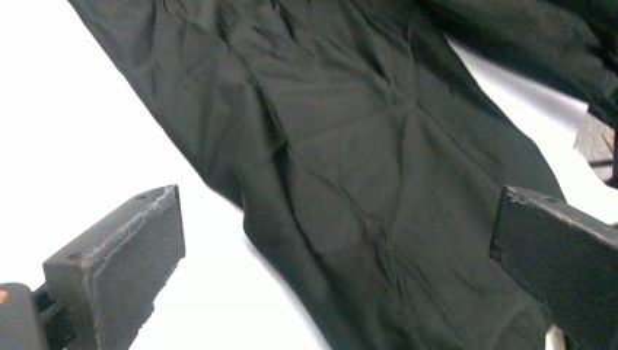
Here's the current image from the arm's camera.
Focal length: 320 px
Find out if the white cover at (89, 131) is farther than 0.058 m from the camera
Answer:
Yes.
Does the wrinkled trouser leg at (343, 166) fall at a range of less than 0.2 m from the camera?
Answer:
Yes.
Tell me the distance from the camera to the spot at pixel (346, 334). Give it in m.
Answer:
Somewhere near 0.113 m.
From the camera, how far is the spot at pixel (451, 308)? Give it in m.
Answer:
0.128 m from the camera.
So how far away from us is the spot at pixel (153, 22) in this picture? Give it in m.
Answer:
About 0.161 m from the camera.
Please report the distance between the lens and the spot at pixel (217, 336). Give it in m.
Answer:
It's about 0.102 m away.
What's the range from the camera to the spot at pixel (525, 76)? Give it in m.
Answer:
Somewhere near 0.245 m.
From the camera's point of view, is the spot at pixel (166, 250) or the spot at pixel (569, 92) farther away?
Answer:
Probably the spot at pixel (569, 92).
